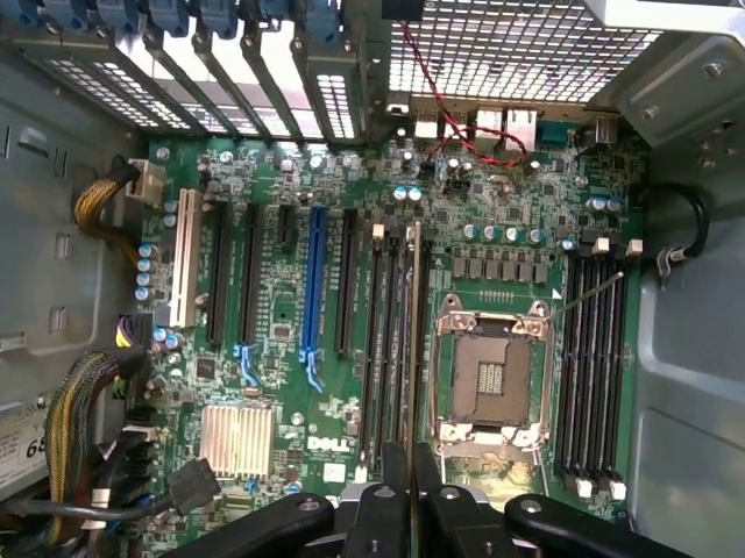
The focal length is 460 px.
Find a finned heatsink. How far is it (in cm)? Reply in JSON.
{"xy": [236, 440], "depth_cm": 28.8}
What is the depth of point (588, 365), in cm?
28.8
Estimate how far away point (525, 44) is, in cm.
19.7
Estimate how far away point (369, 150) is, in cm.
29.7
